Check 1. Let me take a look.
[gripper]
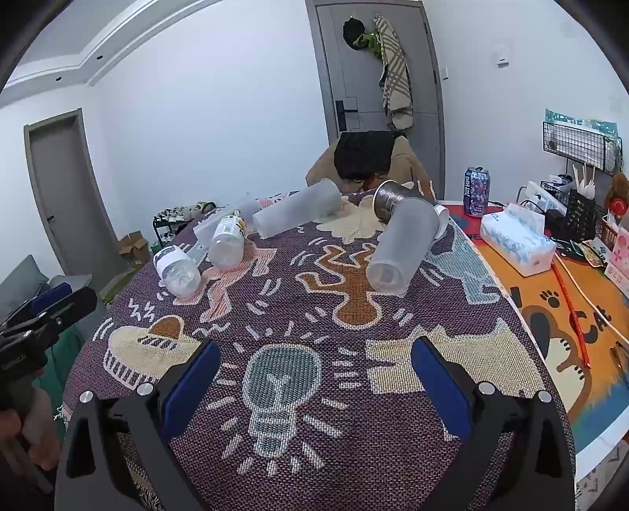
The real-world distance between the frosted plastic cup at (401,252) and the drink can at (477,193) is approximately 0.338m.
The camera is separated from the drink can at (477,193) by 0.442m.
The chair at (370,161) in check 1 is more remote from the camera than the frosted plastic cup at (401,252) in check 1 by 0.669m.
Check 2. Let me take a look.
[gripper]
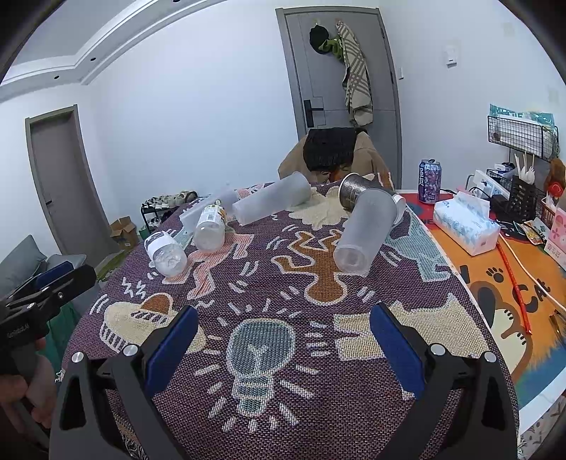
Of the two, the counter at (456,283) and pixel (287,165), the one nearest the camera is the counter at (456,283).
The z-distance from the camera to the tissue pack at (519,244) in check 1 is 0.283m.
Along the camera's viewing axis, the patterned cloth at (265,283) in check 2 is 0.327m out.
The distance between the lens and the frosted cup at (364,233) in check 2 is 0.306m.
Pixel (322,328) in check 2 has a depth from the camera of 0.241m.
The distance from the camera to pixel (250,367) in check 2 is 0.210m.
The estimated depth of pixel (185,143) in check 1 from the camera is 1.671m.
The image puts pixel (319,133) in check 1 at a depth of 1.597m.
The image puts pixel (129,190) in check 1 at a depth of 1.928m.
